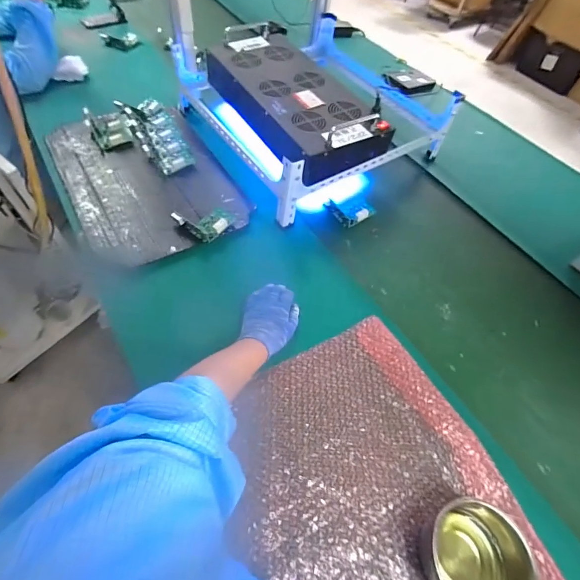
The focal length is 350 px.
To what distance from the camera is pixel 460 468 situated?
1.812 ft

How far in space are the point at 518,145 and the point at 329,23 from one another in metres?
0.70

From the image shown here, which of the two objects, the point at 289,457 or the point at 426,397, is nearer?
the point at 289,457

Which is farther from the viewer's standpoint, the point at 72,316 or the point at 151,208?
the point at 72,316

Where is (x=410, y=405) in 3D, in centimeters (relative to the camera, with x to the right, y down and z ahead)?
(19.8, 19.0, 59.6)

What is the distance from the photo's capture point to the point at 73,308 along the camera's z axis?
1389mm

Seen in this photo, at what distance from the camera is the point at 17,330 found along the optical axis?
130.7cm

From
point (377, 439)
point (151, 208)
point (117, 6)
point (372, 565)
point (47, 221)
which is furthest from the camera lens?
point (117, 6)

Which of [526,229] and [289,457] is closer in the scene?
[289,457]

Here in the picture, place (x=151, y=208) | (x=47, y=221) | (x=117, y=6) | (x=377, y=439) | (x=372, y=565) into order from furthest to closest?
(x=117, y=6), (x=47, y=221), (x=151, y=208), (x=377, y=439), (x=372, y=565)

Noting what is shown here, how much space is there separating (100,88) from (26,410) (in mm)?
1232

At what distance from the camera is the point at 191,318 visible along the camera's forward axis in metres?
0.64

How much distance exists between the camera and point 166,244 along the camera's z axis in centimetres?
71.4

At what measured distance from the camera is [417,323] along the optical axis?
0.71 metres

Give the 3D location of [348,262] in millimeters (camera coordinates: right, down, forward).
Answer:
(125, -59, 755)

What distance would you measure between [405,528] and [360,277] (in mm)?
429

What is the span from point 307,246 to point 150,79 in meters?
0.81

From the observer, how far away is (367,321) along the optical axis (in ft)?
2.18

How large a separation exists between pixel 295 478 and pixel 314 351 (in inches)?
7.90

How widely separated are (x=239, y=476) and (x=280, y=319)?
31.1 centimetres

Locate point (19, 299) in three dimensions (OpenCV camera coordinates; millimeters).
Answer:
(-1019, 35, 1295)

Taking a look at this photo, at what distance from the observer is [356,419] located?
57.9cm

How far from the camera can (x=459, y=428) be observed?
57.2 centimetres
